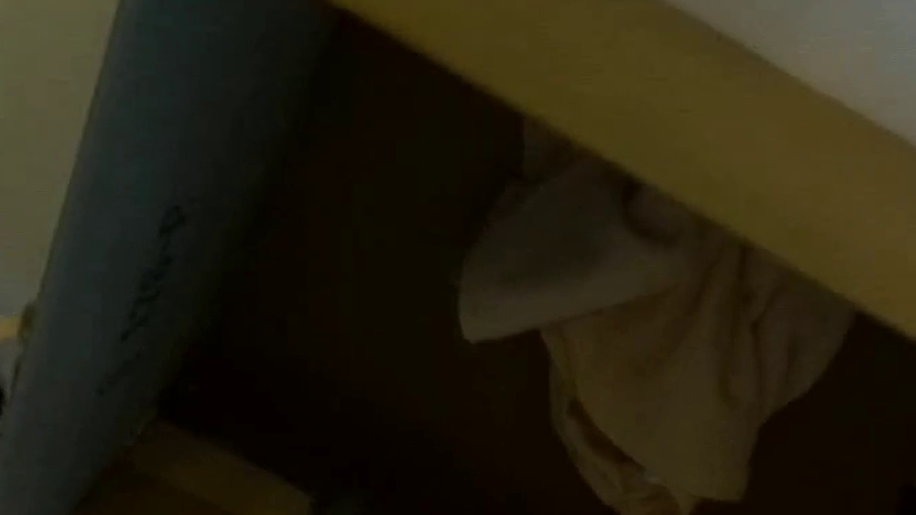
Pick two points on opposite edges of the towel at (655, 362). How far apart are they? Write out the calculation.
Physical size ≈ 18.8 cm
Edges: (470, 250), (761, 427)
Size in pixels = √((761 − 470)² + (427 − 250)²) = 341 px
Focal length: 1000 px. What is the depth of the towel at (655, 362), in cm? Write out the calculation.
Distance = focal length × physical size ÷ size in pixels = 1000 × 18.8 ÷ 341 = 55.1 cm
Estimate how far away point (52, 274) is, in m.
0.341
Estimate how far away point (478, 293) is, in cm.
55.6
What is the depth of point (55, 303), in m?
0.352
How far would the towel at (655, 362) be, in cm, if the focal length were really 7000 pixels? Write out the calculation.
Distance = focal length × physical size ÷ size in pixels = 7000 × 18.8 ÷ 341 = 385.9 cm
